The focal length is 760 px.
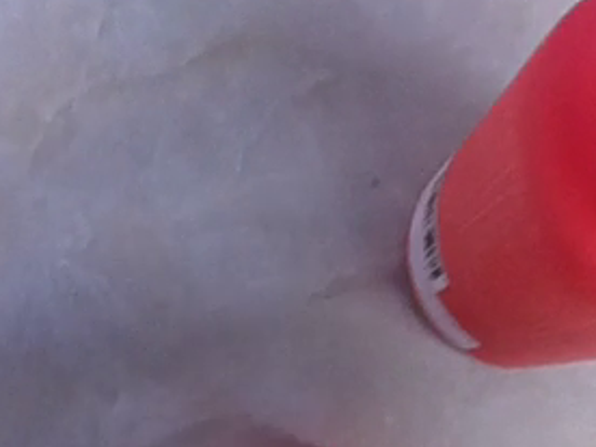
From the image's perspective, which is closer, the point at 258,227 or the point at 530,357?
the point at 530,357

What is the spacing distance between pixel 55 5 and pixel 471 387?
139 millimetres

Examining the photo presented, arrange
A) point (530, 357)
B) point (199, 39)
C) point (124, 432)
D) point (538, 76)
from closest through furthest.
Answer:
point (538, 76), point (530, 357), point (124, 432), point (199, 39)

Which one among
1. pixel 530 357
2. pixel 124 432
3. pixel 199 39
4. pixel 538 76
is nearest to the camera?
pixel 538 76

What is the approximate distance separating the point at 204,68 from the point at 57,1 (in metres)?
0.04

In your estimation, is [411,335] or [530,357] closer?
[530,357]

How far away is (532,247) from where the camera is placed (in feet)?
0.32

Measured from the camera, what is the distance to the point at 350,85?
0.18 metres

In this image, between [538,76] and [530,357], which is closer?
[538,76]

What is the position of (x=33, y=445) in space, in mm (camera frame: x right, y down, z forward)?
(-59, 50, 159)

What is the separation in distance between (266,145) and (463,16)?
0.06m

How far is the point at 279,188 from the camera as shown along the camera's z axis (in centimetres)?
17.6

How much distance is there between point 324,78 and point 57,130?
6.6 cm

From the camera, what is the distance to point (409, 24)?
18.8 cm

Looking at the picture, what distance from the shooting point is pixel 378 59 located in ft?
0.61

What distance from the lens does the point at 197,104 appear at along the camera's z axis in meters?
0.18

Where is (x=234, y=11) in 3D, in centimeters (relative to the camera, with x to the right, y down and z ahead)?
(-1.6, -5.3, 18.6)

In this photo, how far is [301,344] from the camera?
0.550 feet

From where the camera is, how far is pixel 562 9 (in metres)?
0.19

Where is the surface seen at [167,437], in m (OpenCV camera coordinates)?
(-0.029, 0.047, 0.161)

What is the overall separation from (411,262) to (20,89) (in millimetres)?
103

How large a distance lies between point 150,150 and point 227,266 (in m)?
0.03

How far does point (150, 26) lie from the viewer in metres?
0.18
